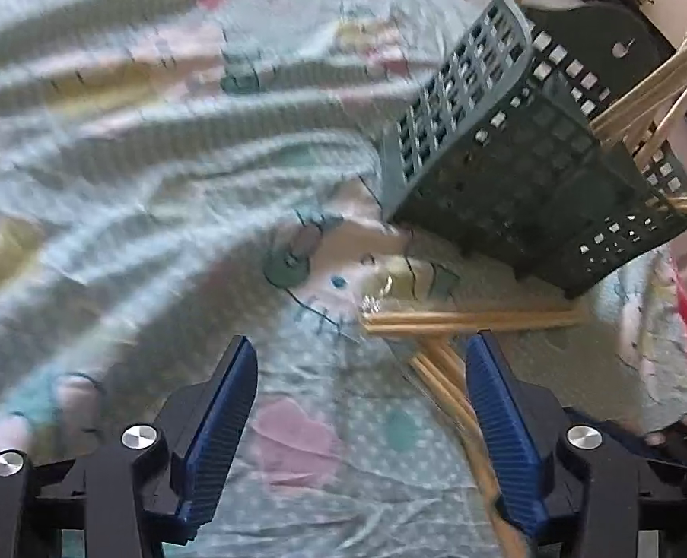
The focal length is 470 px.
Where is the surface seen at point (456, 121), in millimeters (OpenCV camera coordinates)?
(54, -75, 211)

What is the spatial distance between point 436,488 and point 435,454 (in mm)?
15

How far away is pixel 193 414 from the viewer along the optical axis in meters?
0.09

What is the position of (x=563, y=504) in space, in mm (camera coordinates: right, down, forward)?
(36, 38, 65)

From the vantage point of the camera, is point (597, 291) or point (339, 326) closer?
point (339, 326)

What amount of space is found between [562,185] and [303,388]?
16.4 cm

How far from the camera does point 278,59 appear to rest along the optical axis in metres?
0.26

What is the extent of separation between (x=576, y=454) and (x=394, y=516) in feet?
0.37

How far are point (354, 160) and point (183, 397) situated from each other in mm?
190

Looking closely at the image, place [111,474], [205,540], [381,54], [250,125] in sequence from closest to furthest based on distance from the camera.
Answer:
[111,474] < [205,540] < [250,125] < [381,54]

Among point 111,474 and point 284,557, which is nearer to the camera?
point 111,474

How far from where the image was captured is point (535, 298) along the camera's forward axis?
28.8 centimetres

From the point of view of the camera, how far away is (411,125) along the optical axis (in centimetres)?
25.0

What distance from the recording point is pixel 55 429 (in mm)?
114

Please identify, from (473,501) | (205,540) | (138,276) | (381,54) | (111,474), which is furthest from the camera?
(381,54)

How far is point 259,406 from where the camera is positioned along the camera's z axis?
0.16 meters

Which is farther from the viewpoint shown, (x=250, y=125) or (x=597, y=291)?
(x=597, y=291)

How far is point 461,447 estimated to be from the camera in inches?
7.78

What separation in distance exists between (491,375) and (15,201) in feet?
0.55

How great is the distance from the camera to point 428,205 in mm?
241

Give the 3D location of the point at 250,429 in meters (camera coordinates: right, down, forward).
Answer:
(-0.032, 0.052, 0.155)

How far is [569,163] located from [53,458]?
24.7 cm

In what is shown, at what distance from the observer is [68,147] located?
161mm
